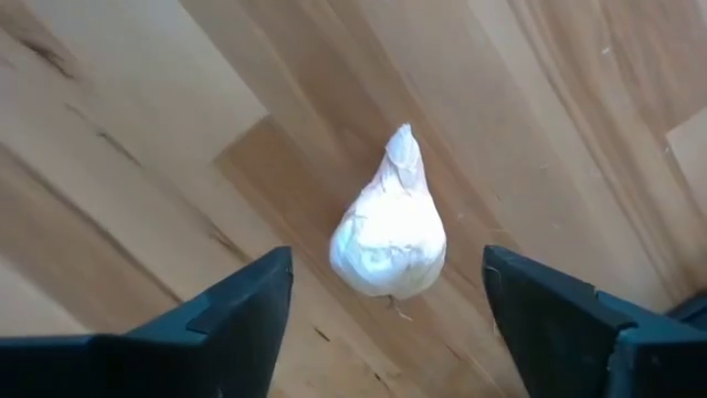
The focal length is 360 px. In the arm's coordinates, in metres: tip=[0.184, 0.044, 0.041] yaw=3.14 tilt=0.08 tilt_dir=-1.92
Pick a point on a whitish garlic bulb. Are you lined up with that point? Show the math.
Whitish garlic bulb: at (389, 239)
Where the gripper would land: (390, 241)
Gap right in the picture: about 0.000 m
Gap up in the picture: about 0.001 m
Picture right, in the arm's axes = (cos(yaw), sin(yaw)) = (cos(3.14), sin(3.14)) = (-1.000, 0.002)
Picture up, in the arm's axes = (-sin(yaw), cos(yaw)) = (-0.002, -1.000)
Move = gap right * picture right + gap up * picture up = 0.000 * (-1.000, 0.002) + 0.001 * (-0.002, -1.000) = (0.000, -0.001) m
Goal = tip + move = (0.184, 0.044) + (0.000, -0.001) = (0.184, 0.043) m
Length of the move = sqrt(0.000^2 + (-0.001)^2) = 0.001 m
Lined up (within 0.02 m)? 0.001 < 0.02, so yes
